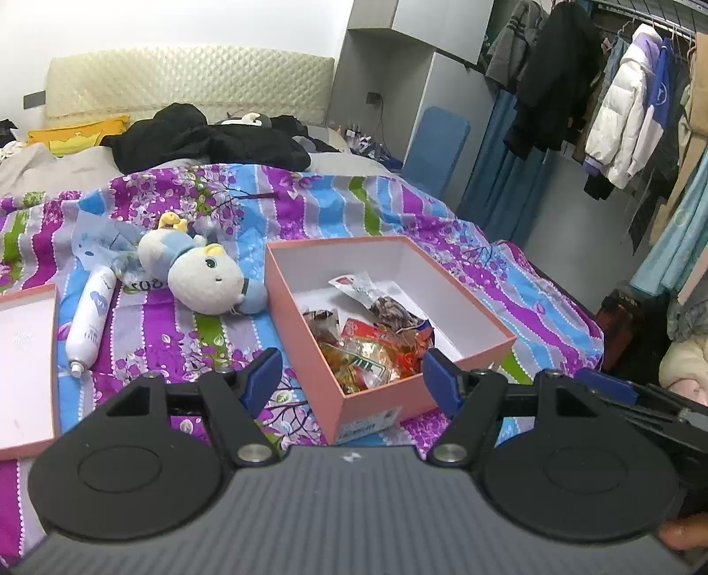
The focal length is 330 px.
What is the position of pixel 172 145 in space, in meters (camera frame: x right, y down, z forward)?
(-0.552, -0.404, 0.844)

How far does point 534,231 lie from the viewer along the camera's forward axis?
7.489ft

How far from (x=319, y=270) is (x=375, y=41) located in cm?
201.8

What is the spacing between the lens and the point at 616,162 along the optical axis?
88.0 centimetres

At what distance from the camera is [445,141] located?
5.841ft

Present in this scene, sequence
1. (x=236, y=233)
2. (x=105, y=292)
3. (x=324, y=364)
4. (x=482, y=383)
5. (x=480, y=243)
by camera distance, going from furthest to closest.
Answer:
1. (x=480, y=243)
2. (x=236, y=233)
3. (x=105, y=292)
4. (x=324, y=364)
5. (x=482, y=383)

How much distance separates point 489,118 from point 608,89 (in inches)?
56.63

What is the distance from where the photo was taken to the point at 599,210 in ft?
5.821

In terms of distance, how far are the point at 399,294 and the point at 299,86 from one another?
5.630 feet

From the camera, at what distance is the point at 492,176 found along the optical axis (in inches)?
93.02

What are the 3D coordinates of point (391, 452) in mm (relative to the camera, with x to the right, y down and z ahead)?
(8, 36, 61)

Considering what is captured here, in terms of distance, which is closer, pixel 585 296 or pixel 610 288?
pixel 610 288

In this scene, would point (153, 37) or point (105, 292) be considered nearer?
point (105, 292)

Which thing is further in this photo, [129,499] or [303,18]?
[303,18]

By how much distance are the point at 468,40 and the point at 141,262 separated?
87.52 inches

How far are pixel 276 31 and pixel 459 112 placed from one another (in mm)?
1339

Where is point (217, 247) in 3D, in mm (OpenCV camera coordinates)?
(-231, -52, 526)

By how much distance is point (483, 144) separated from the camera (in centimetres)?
232.3

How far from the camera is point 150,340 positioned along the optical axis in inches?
18.14

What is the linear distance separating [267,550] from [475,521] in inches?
1.29

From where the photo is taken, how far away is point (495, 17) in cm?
163.5

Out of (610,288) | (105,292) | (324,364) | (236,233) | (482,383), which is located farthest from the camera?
(610,288)

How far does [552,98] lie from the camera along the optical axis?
113.3 cm
